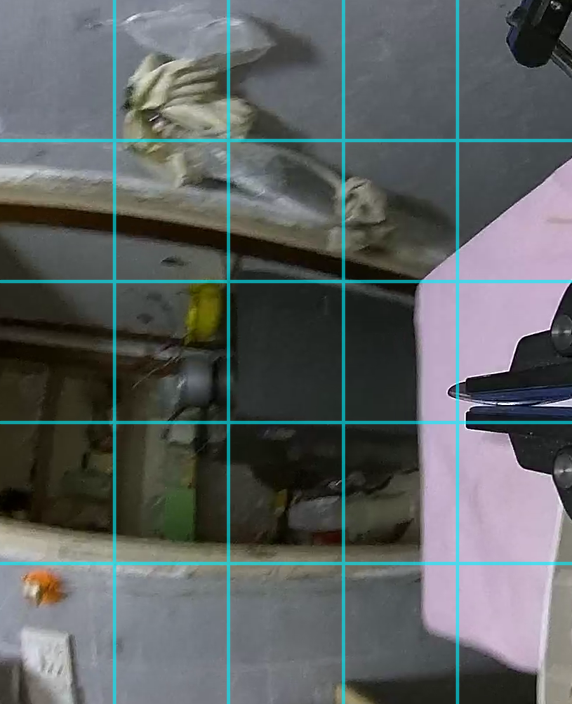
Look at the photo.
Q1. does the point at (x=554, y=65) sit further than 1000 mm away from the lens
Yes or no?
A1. no

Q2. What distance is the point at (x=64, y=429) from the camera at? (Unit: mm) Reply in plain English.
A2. Along the camera's viewing axis, the point at (x=64, y=429) is 1855 mm out.

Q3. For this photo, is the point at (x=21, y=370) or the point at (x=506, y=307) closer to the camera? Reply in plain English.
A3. Checking the point at (x=21, y=370) against the point at (x=506, y=307), the one with less depth is the point at (x=506, y=307).

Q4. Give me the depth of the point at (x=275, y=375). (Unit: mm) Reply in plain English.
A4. Relative to the camera, the point at (x=275, y=375) sits at a depth of 1200 mm.

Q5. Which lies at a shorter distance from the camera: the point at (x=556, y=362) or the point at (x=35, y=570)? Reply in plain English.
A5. Of the point at (x=556, y=362) and the point at (x=35, y=570), the shallower in depth is the point at (x=556, y=362).

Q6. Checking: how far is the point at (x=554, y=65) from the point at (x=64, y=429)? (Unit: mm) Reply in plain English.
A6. The straight-line distance between the point at (x=554, y=65) and the point at (x=64, y=429) is 2192 mm.

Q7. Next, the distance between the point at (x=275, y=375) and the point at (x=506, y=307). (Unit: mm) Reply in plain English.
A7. The point at (x=506, y=307) lies at a distance from the point at (x=275, y=375) of about 839 mm.

